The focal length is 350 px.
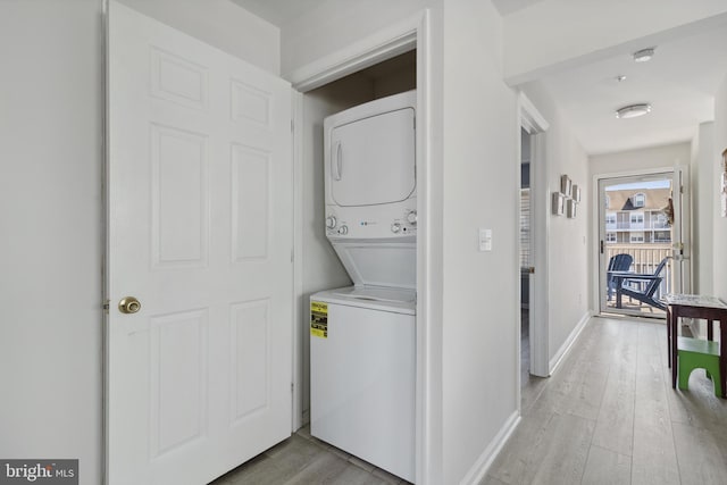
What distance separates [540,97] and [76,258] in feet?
10.1

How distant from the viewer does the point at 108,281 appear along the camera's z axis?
128 cm

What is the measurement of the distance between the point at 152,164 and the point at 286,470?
1543mm

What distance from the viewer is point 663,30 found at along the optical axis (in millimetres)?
1436

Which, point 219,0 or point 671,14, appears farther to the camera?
point 219,0

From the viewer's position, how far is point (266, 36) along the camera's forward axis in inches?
79.2

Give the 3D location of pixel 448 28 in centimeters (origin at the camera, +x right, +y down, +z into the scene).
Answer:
(35, -88, 145)

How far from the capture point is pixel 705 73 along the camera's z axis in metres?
2.62

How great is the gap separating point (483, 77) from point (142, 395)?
2.07 meters

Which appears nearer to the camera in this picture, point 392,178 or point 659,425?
point 392,178

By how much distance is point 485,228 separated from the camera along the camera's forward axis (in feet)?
5.85

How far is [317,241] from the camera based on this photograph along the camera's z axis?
7.19 ft

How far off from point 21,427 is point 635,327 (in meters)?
5.65

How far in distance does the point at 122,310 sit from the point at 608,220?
595cm

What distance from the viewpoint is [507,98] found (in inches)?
80.8

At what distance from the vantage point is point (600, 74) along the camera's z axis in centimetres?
264

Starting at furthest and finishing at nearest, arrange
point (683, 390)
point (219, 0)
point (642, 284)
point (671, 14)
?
point (642, 284) > point (683, 390) > point (219, 0) > point (671, 14)

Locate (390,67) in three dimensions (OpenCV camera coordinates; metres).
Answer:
(0.19, -1.24, 2.49)

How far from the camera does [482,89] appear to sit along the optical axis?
175 cm

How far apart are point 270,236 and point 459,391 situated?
3.87ft

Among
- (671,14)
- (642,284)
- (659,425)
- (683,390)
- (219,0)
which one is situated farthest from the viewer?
(642,284)

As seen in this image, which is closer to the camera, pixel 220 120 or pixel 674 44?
pixel 220 120

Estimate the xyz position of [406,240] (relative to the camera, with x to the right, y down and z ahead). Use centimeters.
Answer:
(21, -1, 174)
